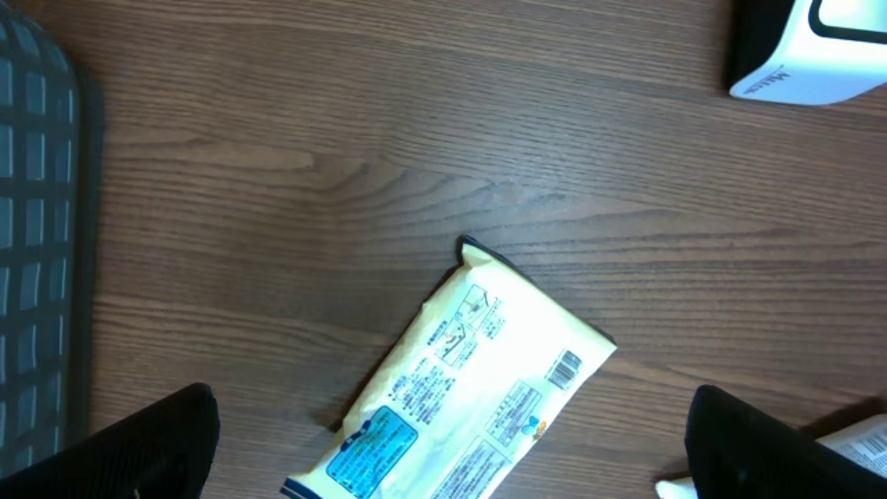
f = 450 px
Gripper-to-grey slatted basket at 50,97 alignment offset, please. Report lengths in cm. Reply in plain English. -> Shift 22.5 centimetres to the left and 3.9 centimetres up.
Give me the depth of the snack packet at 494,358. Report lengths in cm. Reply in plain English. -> Roughly 31.8 centimetres.
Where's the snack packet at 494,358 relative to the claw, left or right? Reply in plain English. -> Right, judging by the image.
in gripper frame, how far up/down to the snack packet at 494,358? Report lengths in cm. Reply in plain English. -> For the arm to point straight at the snack packet at 494,358, its up/down shift in the gripper frame is 13.6 centimetres down.
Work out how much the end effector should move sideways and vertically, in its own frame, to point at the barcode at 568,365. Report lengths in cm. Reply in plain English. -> In the gripper frame, pointing the fingers straight at the barcode at 568,365 calls for a shift of 8.6 centimetres to the right and 13.5 centimetres down.
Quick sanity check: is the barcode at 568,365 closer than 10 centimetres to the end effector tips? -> nope
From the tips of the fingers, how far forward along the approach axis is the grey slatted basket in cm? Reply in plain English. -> 19.6 centimetres.
